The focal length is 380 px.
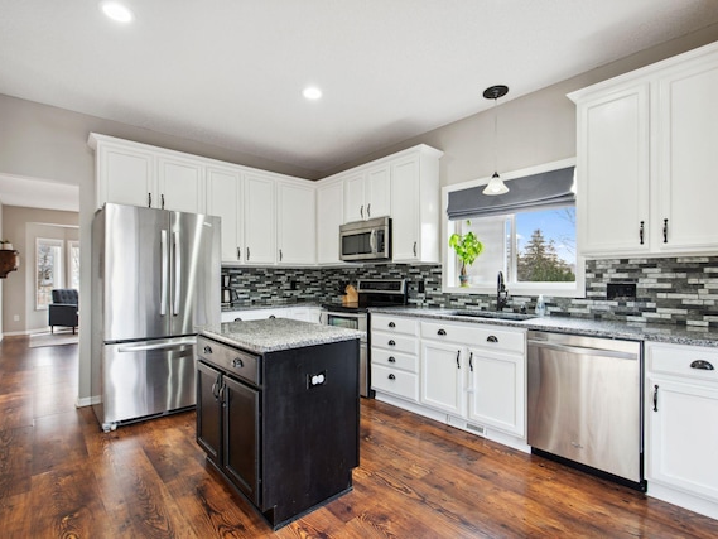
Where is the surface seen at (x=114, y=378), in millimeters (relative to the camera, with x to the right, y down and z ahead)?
(-1971, 874, 3004)

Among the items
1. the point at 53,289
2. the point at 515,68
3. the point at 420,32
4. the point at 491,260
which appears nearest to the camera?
the point at 420,32

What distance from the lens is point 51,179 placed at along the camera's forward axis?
11.0ft

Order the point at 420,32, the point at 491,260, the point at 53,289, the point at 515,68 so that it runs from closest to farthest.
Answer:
the point at 420,32 < the point at 515,68 < the point at 491,260 < the point at 53,289

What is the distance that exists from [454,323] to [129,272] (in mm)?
2663

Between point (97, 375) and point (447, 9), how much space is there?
4.09 m

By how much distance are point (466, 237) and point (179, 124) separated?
3.03m

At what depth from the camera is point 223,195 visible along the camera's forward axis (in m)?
4.08

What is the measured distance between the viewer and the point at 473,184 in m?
3.51

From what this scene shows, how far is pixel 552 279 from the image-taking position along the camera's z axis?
312 cm

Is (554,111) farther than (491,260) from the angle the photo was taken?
No

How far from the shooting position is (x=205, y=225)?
136 inches

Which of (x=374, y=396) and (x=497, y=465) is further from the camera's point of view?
(x=374, y=396)

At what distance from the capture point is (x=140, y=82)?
292cm

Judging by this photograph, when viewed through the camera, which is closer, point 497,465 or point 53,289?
point 497,465

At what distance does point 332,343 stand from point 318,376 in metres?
0.18

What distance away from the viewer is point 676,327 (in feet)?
7.57

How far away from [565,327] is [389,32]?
215 centimetres

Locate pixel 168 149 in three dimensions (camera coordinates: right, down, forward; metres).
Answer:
(-1.94, -1.22, 3.80)

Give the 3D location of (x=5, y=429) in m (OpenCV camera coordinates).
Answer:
(-2.80, 1.27, 2.95)

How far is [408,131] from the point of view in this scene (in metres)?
3.97

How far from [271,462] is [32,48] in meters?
3.06

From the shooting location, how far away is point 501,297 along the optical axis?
10.5 feet
